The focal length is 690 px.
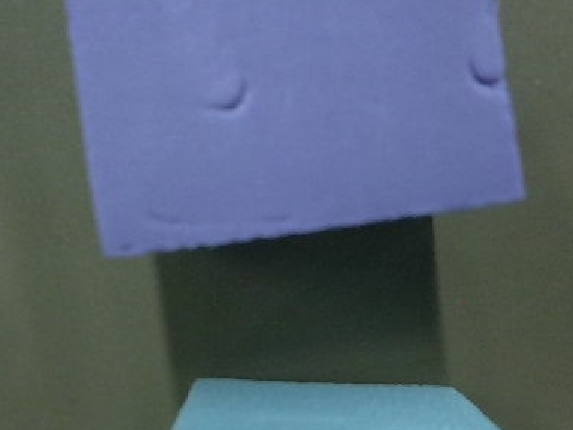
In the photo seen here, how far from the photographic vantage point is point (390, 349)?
0.523ft

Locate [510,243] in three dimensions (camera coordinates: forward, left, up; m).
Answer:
(0.159, -0.051, -0.006)

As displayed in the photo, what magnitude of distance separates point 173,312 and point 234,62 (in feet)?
0.253

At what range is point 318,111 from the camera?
0.099m

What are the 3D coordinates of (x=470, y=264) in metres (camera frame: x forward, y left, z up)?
(0.159, -0.042, -0.011)

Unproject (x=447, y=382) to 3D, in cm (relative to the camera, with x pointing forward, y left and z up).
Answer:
(16.0, -3.7, -3.8)

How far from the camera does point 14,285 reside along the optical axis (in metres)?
0.158

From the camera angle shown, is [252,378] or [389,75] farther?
[252,378]

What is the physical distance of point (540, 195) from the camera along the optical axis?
0.159 metres

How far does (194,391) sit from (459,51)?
8.9cm

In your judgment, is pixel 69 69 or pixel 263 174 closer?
pixel 263 174

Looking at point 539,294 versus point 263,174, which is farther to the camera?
point 539,294

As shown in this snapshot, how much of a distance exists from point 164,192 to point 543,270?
3.89 inches

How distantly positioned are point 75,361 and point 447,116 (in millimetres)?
105

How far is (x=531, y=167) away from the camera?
6.28 inches

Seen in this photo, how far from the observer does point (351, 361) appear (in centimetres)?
15.9

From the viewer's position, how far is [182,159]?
98mm

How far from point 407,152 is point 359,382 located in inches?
3.03

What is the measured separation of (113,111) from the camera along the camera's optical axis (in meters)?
0.098

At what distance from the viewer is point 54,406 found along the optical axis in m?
0.159

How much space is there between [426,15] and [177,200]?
4.4cm
